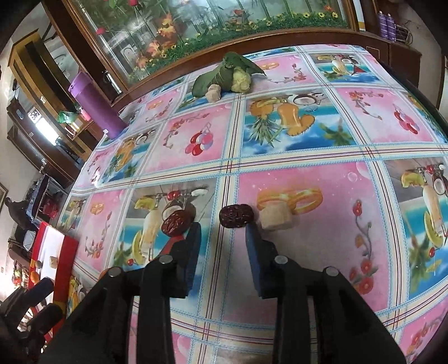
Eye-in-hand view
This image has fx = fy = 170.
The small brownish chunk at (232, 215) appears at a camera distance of 12.8 cm.
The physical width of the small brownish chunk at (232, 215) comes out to 1.8 cm.
